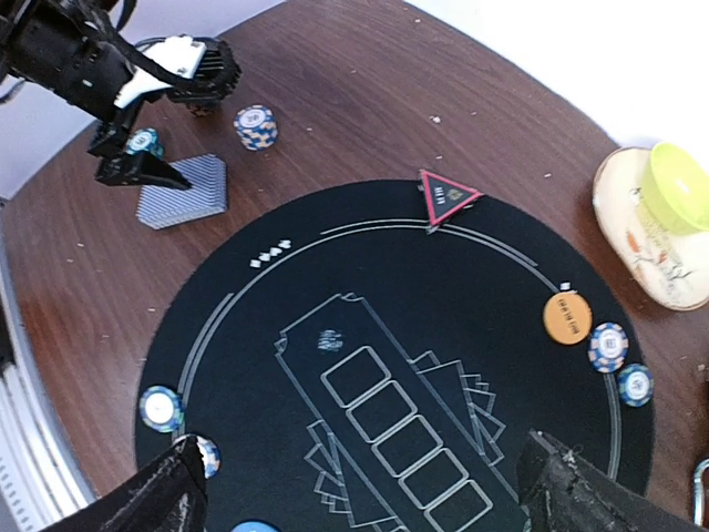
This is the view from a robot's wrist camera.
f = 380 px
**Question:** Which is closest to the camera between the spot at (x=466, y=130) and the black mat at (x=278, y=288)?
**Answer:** black mat at (x=278, y=288)

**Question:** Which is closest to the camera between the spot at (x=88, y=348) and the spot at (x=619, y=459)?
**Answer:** spot at (x=619, y=459)

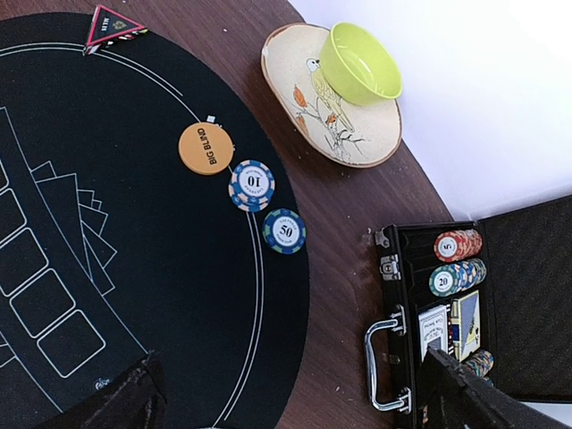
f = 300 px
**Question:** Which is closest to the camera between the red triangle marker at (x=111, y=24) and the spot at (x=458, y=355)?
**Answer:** red triangle marker at (x=111, y=24)

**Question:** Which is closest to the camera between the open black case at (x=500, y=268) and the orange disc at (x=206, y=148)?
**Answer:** orange disc

